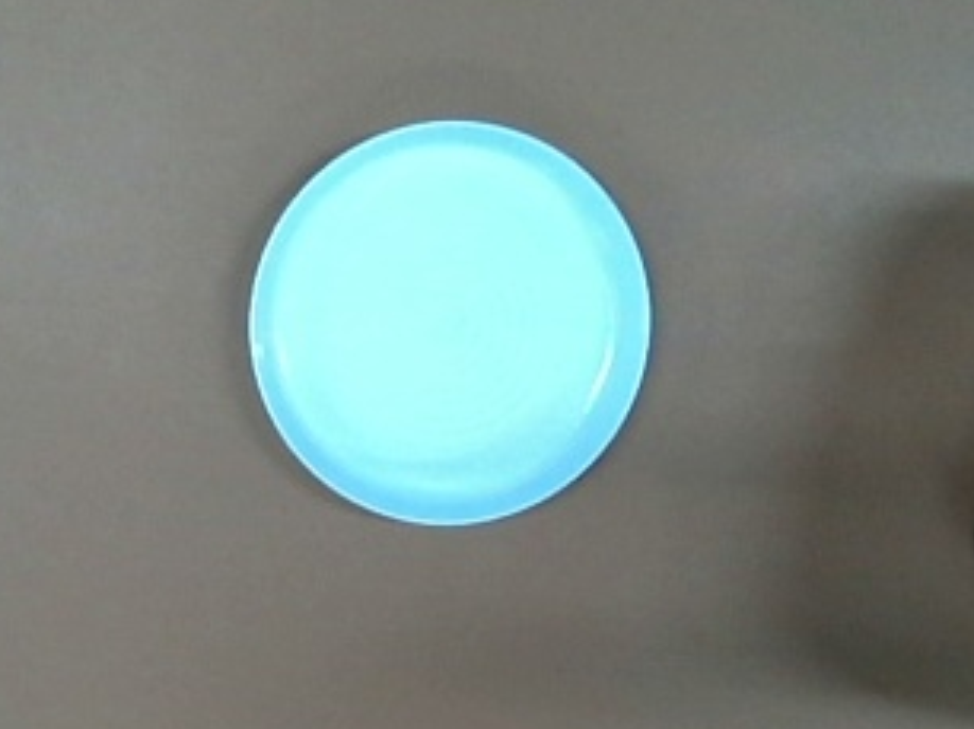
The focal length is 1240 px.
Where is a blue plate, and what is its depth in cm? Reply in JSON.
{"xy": [450, 310], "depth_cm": 58.4}
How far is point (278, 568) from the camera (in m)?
0.616
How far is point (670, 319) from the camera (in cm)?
59.4
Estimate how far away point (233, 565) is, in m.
0.615
